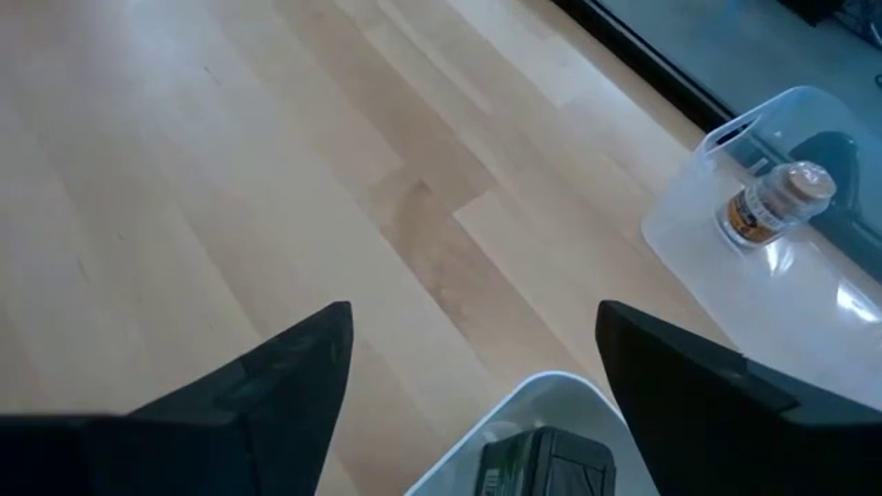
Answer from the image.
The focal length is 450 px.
How far away does the small jar located at <788, 194> sit from the point where this was shot? 286 mm.
How far is the small jar located at <788, 194> laterally from where the fingertips are? Right by 215 mm.
